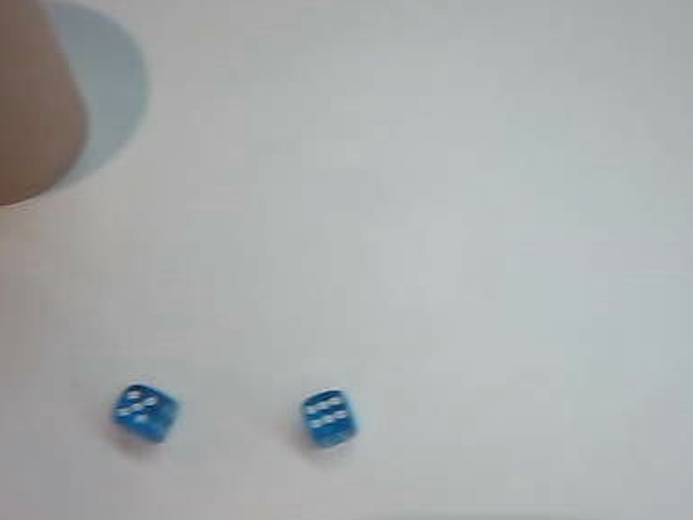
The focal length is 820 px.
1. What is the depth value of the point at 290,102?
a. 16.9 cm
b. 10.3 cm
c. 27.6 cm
c
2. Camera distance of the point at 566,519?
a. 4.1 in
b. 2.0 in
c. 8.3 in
c
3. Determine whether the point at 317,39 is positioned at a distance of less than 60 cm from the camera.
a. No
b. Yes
b
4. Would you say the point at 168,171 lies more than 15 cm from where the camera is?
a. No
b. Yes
b
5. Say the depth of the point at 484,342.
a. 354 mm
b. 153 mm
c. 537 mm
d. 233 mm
d
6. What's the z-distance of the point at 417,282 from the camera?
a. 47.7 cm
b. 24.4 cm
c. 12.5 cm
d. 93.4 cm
b
